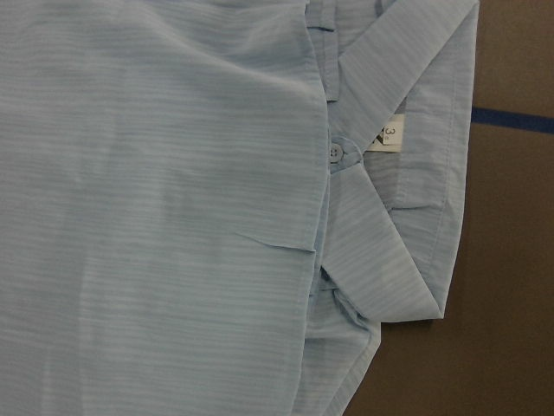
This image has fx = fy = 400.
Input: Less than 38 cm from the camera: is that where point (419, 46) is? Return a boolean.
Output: true
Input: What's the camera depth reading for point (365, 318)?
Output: 25.4 cm
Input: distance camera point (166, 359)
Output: 27.1 cm
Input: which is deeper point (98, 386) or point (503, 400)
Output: point (98, 386)
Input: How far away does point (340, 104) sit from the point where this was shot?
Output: 26.5 cm
